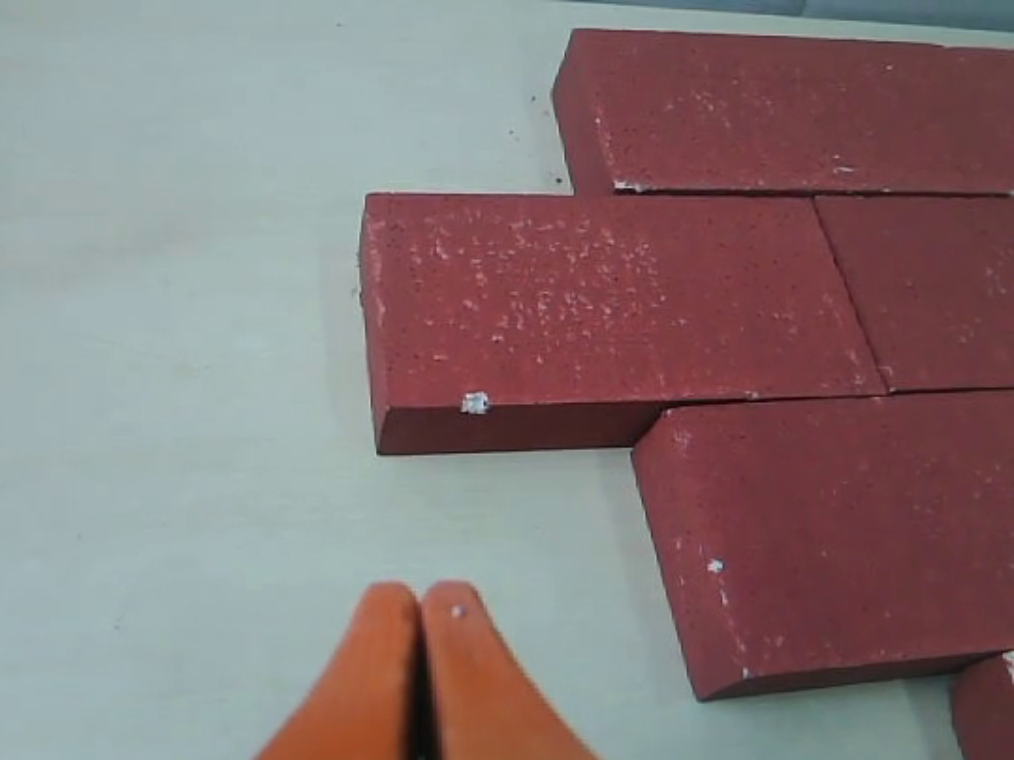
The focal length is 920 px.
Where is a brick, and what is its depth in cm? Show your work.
Location: (832, 535)
Edges: (822, 401), (838, 683)
Size in the image = sqrt((838 - 822)**2 + (683 - 401)**2) = 282 px
Real size ~ 12.4 cm
Depth = focal length * real size / size in the image = 920 * 12.4 / 282 = 40.5 cm
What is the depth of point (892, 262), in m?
0.475
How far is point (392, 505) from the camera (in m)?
0.428
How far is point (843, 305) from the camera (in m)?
0.457
